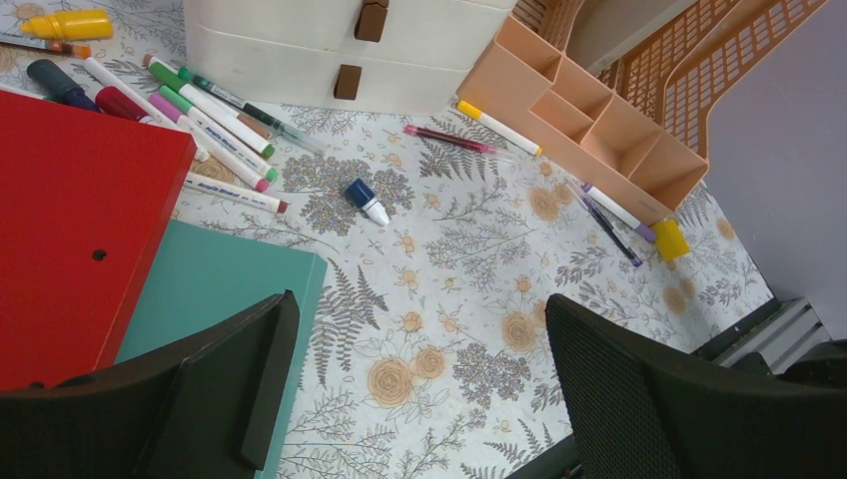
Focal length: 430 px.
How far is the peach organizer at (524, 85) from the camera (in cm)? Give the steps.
Physical size ≈ 10.7 cm
Edges: (559, 164), (610, 90)
Apparent size = √((610 - 559)² + (164 - 90)²) = 90 px
Depth = focal length · physical size / apparent size = 430 · 10.7 / 90 = 51.1 cm
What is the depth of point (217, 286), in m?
0.326
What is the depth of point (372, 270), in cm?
39.6
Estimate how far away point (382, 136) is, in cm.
46.2
